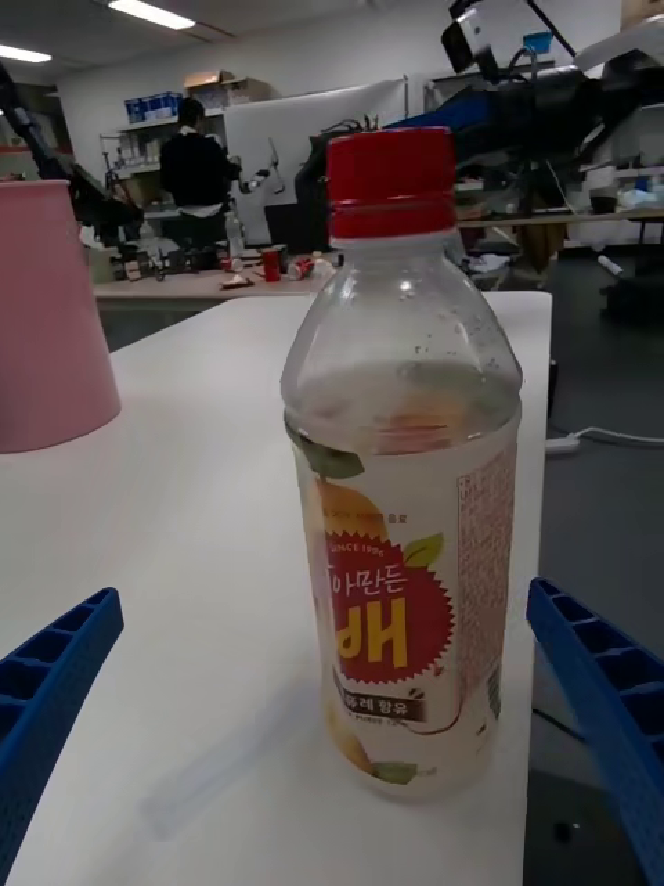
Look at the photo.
- For this image, determine the depth of the PET bottle seen at 404,471. Use meters. Roughly is fine. Just the number.
= 0.14
- Hey, how wide's the PET bottle seen at 404,471 in meters? Roughly is fine. Just the number.
= 0.06
